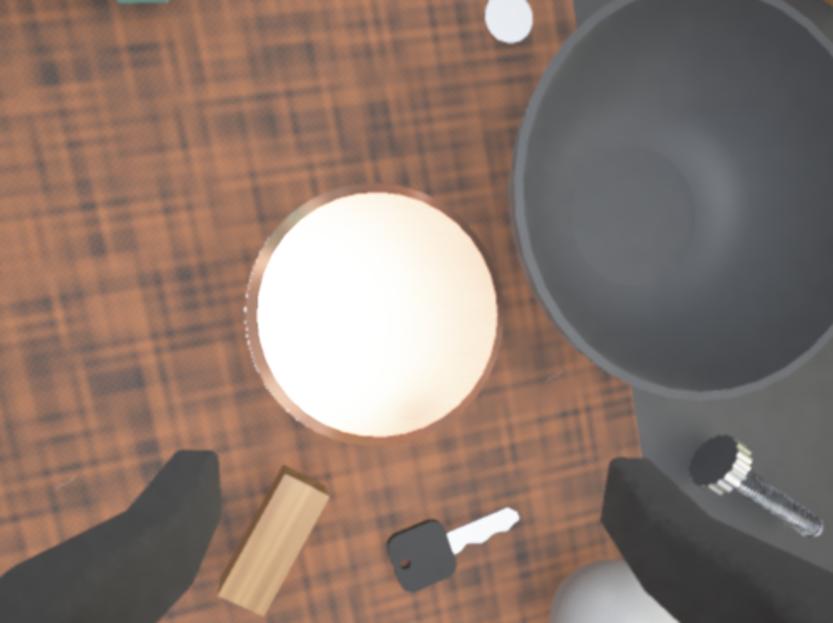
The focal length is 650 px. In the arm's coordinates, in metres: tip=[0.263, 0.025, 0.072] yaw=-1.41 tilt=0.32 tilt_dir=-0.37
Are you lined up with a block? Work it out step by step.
Block: pixel (273, 540)
Going straight down, the gripper lands at: (357, 432)
Gap right in the image: about -0.025 m
Gap up in the image: about -0.041 m
Image right, in the arm's axes = (cos(yaw), sin(yaw)) = (cos(-1.41), sin(-1.41)) = (0.160, -0.987)
Image up, in the arm's axes = (-sin(yaw), cos(yaw)) = (0.987, 0.160)
Move = gap right * image right + gap up * image up = -0.025 * (0.160, -0.987) + (-0.041) * (0.987, 0.160) = (-0.044, 0.018) m
Target = tip + move = (0.263, 0.025) + (-0.044, 0.018) = (0.219, 0.043) m
Distance to move = sqrt((-0.044)^2 + 0.018^2) = 0.048 m
Lined up (within 0.02 m)? 0.048 >= 0.02, so no
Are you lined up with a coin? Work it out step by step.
Coin: pixel (507, 19)
Going straight down, the gripper lands at: (357, 432)
Gap right in the image: about 0.058 m
Gap up in the image: about 0.150 m
Image right, in the arm's axes = (cos(yaw), sin(yaw)) = (cos(-1.41), sin(-1.41)) = (0.160, -0.987)
Image up, in the arm's axes = (-sin(yaw), cos(yaw)) = (0.987, 0.160)
Move = gap right * image right + gap up * image up = 0.058 * (0.160, -0.987) + 0.150 * (0.987, 0.160) = (0.157, -0.033) m
Target = tip + move = (0.263, 0.025) + (0.157, -0.033) = (0.420, -0.008) m
Distance to move = sqrt(0.157^2 + (-0.033)^2) = 0.160 m
Lined up (within 0.02 m)? 0.160 >= 0.02, so no
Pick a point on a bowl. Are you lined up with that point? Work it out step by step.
Bowl: pixel (697, 190)
Going straight down, the gripper lands at: (357, 432)
Gap right in the image: about 0.140 m
Gap up in the image: about 0.092 m
Image right, in the arm's axes = (cos(yaw), sin(yaw)) = (cos(-1.41), sin(-1.41)) = (0.160, -0.987)
Image up, in the arm's axes = (-sin(yaw), cos(yaw)) = (0.987, 0.160)
Move = gap right * image right + gap up * image up = 0.140 * (0.160, -0.987) + 0.092 * (0.987, 0.160) = (0.113, -0.123) m
Target = tip + move = (0.263, 0.025) + (0.113, -0.123) = (0.376, -0.098) m
Distance to move = sqrt(0.113^2 + (-0.123)^2) = 0.167 m
Lined up (within 0.02 m)? 0.167 >= 0.02, so no
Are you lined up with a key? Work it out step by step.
Key: pixel (439, 547)
Going straight down, the gripper lands at: (357, 432)
Gap right in the image: about 0.038 m
Gap up in the image: about -0.050 m
Image right, in the arm's axes = (cos(yaw), sin(yaw)) = (cos(-1.41), sin(-1.41)) = (0.160, -0.987)
Image up, in the arm's axes = (-sin(yaw), cos(yaw)) = (0.987, 0.160)
Move = gap right * image right + gap up * image up = 0.038 * (0.160, -0.987) + (-0.050) * (0.987, 0.160) = (-0.043, -0.046) m
Target = tip + move = (0.263, 0.025) + (-0.043, -0.046) = (0.220, -0.021) m
Distance to move = sqrt((-0.043)^2 + (-0.046)^2) = 0.063 m
Lined up (within 0.02 m)? 0.063 >= 0.02, so no
